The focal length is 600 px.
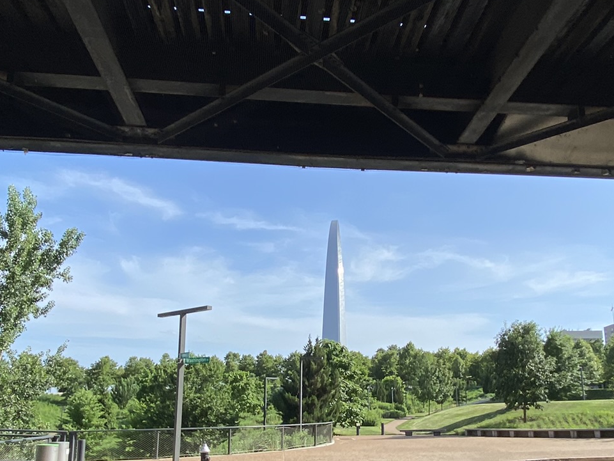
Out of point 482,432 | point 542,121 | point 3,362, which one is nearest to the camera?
point 542,121

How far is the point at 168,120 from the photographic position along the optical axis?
7.60 metres

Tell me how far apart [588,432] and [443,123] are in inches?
1384

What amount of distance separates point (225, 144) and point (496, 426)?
47.4 m

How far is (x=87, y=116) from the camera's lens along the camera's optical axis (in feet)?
23.4

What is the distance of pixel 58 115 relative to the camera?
6.57 metres

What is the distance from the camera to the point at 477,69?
22.9 feet

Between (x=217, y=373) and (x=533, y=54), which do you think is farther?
(x=217, y=373)

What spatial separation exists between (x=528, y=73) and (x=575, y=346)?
69946 millimetres

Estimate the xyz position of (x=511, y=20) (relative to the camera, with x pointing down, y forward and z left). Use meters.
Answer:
(-2.06, 6.23, -2.06)

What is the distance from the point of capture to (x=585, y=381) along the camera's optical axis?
66336 mm

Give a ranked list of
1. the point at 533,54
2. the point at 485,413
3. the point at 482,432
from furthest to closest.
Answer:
the point at 485,413 > the point at 482,432 > the point at 533,54

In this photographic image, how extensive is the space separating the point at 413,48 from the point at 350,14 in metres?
1.01

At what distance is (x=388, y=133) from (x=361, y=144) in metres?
0.40

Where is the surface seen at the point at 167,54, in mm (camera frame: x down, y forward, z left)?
(-1819, 6725, 1460)

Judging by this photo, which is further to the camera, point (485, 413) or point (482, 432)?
point (485, 413)

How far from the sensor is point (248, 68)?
6.82m

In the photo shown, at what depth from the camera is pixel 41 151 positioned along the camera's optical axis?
7.48m

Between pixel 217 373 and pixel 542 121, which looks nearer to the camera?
pixel 542 121

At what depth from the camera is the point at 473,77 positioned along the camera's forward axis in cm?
698

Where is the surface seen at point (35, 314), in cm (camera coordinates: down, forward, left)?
(508, 3539, 1583)

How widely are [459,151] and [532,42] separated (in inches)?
80.6

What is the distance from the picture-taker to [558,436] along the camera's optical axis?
36.6m
